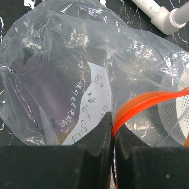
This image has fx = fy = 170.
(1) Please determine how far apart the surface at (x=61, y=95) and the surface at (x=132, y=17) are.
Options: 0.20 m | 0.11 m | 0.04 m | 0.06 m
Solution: 0.20 m
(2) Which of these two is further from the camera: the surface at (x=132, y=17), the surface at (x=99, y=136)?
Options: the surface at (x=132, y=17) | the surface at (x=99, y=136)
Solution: the surface at (x=132, y=17)
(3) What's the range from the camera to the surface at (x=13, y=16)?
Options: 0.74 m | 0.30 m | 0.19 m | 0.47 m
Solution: 0.30 m
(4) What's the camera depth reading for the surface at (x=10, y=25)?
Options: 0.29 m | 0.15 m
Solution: 0.29 m
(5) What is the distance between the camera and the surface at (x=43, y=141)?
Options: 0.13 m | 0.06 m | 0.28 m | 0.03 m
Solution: 0.28 m
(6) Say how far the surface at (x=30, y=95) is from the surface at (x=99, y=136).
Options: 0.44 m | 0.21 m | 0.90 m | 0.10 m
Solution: 0.21 m
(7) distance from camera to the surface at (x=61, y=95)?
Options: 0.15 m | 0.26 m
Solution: 0.26 m
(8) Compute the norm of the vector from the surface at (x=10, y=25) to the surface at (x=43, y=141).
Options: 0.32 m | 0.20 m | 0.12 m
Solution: 0.20 m
